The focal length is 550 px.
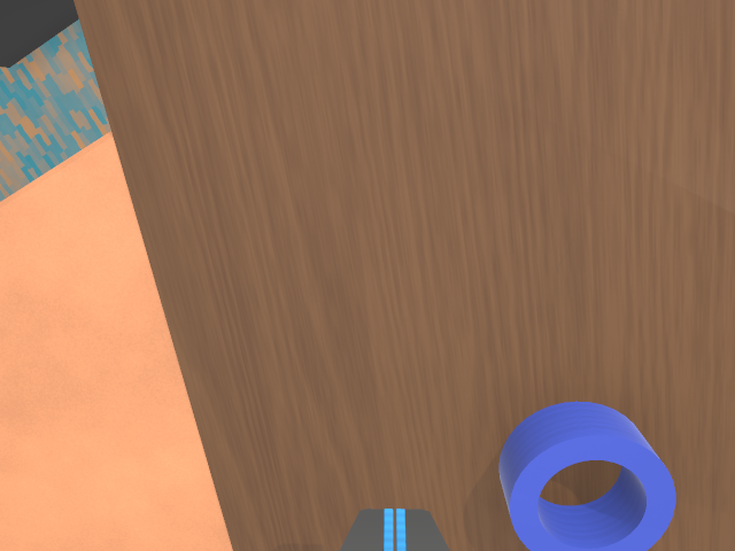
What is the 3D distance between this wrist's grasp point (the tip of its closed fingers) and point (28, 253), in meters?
0.137

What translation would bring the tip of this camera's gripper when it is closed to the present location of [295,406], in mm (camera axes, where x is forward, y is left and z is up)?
(55, 30, 12)

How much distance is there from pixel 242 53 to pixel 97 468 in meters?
0.151

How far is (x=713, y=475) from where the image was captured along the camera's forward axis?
0.180 metres

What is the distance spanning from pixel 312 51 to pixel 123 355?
0.375 ft

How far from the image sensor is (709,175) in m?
0.153

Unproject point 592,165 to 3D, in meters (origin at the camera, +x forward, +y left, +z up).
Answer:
(0.154, -0.063, 0.031)

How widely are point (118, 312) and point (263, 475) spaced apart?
0.074 meters

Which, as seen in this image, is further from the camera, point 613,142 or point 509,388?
point 509,388

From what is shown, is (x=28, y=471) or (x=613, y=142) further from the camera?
(x=28, y=471)

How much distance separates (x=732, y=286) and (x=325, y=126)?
128 millimetres

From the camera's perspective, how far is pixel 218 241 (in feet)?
0.545

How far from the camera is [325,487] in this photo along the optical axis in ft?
0.624

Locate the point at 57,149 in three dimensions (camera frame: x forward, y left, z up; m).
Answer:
(0.966, 0.548, 0.223)

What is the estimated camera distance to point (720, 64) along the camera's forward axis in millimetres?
144

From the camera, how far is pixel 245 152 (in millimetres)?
158

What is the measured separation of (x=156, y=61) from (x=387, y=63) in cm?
6.4

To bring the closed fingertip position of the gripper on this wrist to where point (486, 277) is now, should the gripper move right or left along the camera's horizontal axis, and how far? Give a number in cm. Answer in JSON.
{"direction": "right", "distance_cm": 3.0}

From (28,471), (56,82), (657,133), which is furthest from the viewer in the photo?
(56,82)

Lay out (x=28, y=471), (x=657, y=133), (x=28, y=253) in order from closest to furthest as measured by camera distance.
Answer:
(x=657, y=133) < (x=28, y=253) < (x=28, y=471)

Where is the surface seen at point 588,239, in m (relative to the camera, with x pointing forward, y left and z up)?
(0.160, -0.065, 0.011)

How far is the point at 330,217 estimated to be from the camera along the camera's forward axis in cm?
16.2

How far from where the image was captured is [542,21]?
0.144 metres

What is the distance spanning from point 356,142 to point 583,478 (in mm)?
133

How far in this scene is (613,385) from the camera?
0.173m
